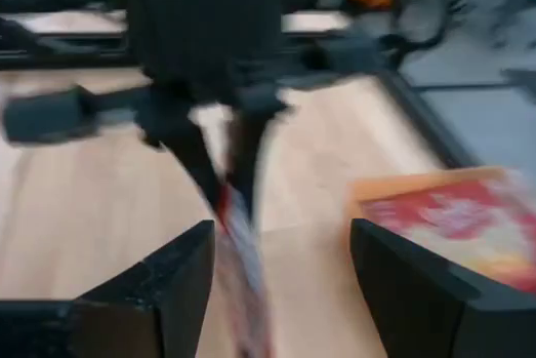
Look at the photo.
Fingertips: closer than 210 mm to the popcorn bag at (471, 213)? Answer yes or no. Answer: no
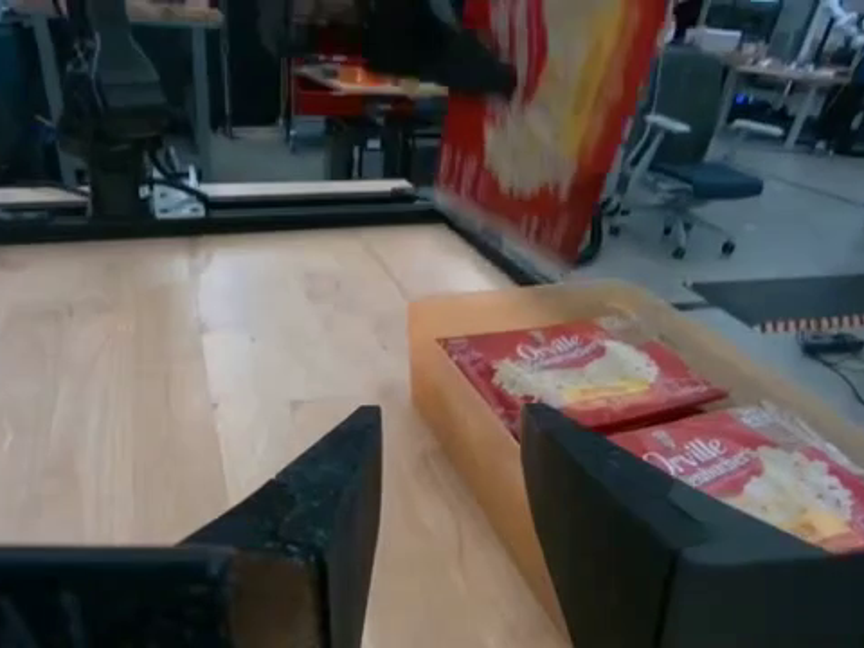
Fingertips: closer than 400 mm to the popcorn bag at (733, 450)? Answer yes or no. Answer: yes
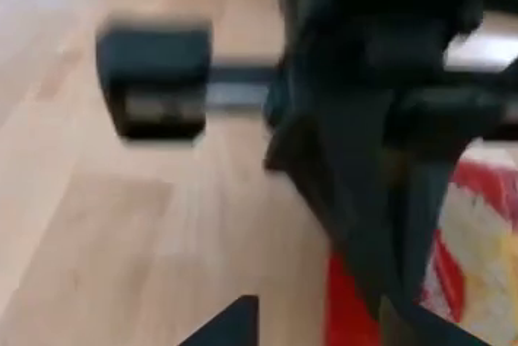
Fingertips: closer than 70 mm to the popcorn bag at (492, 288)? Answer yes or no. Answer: no
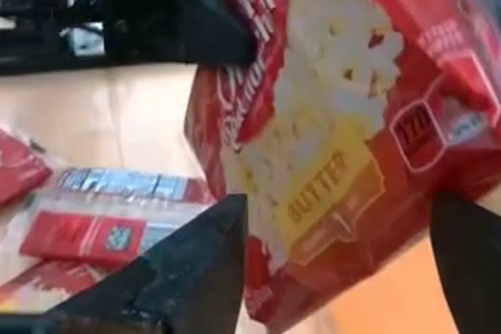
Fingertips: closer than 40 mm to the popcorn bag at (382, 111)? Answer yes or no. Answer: yes
